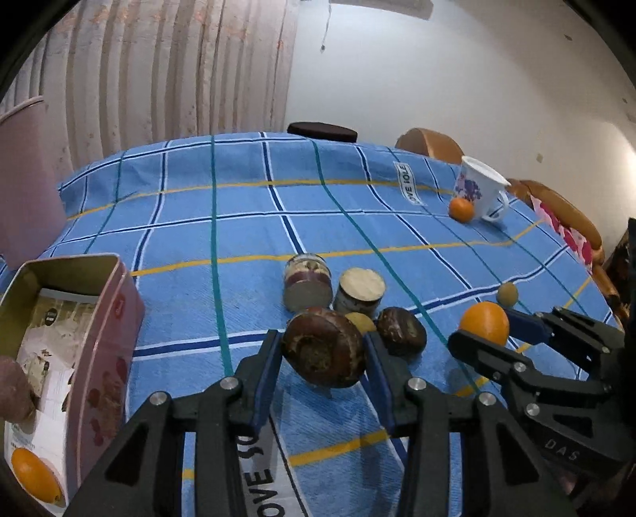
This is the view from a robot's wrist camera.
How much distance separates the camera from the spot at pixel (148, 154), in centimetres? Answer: Around 26.9 centimetres.
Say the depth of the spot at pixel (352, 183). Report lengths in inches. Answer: Around 14.2 inches.
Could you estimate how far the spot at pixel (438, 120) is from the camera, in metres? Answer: Around 1.902 metres.
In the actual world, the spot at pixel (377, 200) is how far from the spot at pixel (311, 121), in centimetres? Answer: Around 239.3 centimetres.
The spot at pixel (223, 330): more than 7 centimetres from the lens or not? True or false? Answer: True.
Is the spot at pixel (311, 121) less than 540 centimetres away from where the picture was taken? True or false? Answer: True.
